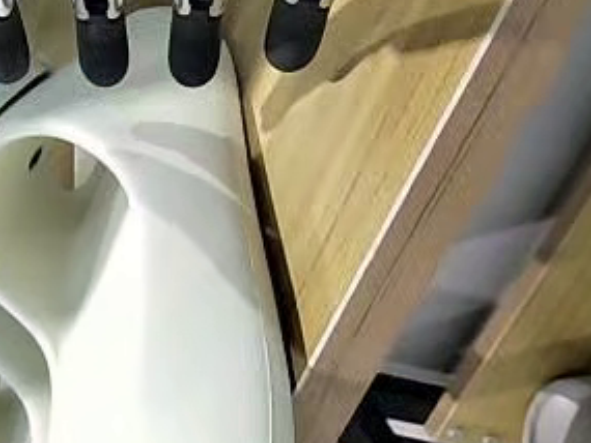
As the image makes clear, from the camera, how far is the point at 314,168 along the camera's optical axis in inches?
5.70

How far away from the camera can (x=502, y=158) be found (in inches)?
4.70

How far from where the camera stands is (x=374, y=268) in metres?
0.122

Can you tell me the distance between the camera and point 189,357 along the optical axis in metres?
0.122

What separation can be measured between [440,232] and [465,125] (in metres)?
0.019

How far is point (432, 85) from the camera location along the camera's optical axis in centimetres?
11.8

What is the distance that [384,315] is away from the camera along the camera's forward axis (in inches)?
5.00

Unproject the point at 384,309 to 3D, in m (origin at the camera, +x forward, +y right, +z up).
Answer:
(0.126, 0.015, -0.016)

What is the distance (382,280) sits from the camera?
0.405 ft

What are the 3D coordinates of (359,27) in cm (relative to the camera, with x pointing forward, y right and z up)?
(14.6, 1.3, 4.2)

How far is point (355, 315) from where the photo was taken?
0.411 feet

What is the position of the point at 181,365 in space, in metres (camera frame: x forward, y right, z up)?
(0.122, -0.021, -0.027)

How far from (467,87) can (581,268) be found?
0.354 m

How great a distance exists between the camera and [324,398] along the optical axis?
131 millimetres
